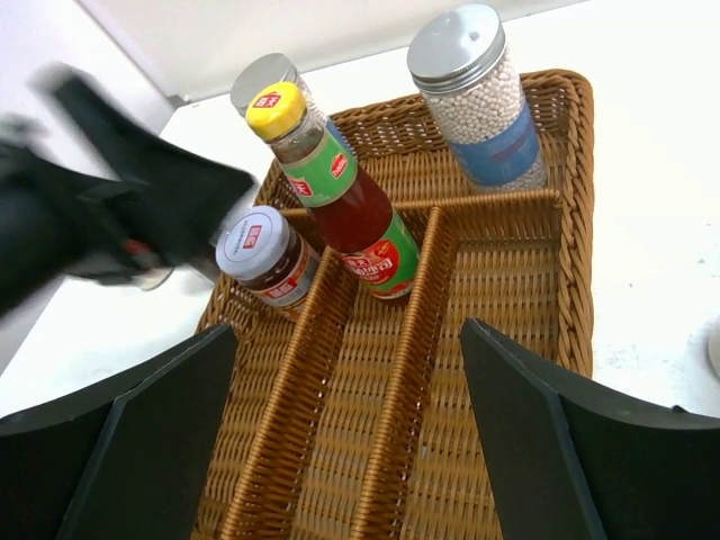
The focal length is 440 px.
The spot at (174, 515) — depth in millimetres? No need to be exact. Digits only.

101

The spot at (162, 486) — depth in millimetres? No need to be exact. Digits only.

94

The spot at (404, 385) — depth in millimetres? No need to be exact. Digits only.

275

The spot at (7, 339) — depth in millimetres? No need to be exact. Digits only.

648

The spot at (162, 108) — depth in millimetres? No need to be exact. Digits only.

875

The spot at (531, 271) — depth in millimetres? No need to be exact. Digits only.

322

